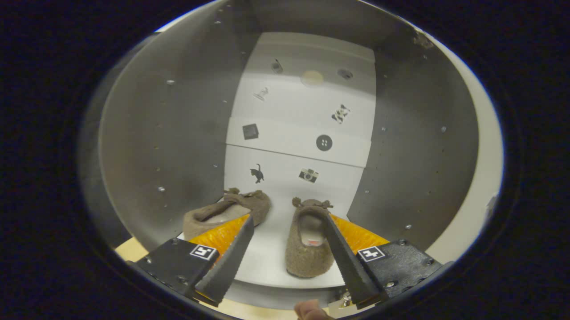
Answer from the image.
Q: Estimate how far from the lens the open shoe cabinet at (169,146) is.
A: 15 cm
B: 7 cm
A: A
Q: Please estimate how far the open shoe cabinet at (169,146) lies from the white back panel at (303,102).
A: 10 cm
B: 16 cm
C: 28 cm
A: C
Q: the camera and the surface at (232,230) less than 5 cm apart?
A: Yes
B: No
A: B
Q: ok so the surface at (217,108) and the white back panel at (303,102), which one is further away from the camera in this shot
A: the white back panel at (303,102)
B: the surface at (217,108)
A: A
